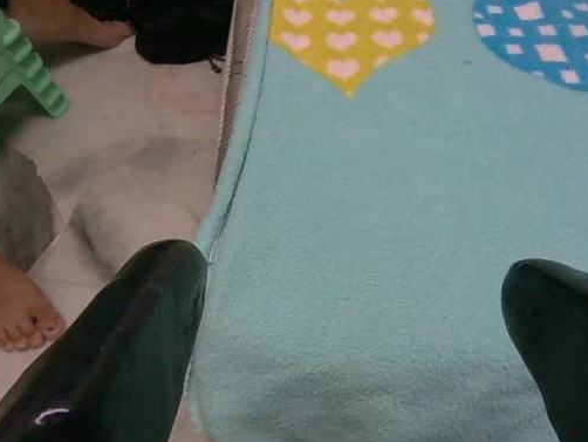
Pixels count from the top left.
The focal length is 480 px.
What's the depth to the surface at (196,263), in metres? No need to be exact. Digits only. 0.10
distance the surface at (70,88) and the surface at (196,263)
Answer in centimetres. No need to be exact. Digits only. 98
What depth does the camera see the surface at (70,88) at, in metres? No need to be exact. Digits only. 0.95
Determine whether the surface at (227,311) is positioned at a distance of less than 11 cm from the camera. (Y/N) N
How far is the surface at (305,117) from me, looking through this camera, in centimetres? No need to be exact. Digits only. 28
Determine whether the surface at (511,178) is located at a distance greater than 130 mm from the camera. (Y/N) Y
